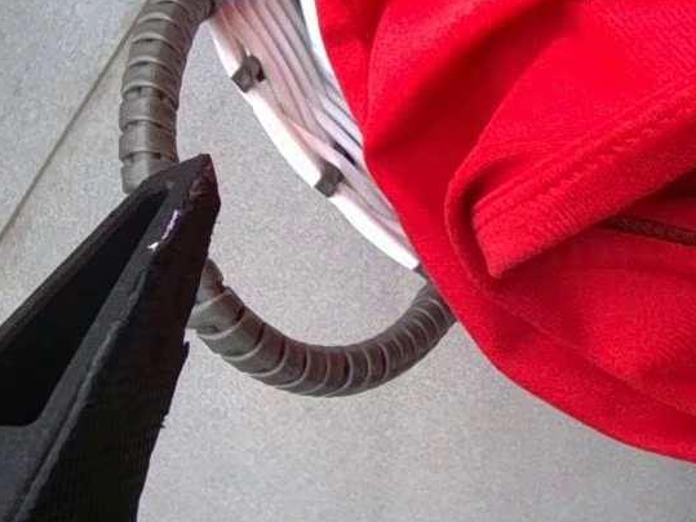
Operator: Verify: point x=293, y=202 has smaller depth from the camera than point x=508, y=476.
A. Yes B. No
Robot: A
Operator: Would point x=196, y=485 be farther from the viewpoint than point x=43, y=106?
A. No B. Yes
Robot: B
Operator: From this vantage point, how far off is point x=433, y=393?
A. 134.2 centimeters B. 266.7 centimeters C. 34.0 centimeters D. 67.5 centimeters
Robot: D
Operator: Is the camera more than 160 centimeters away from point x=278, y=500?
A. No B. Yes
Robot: A
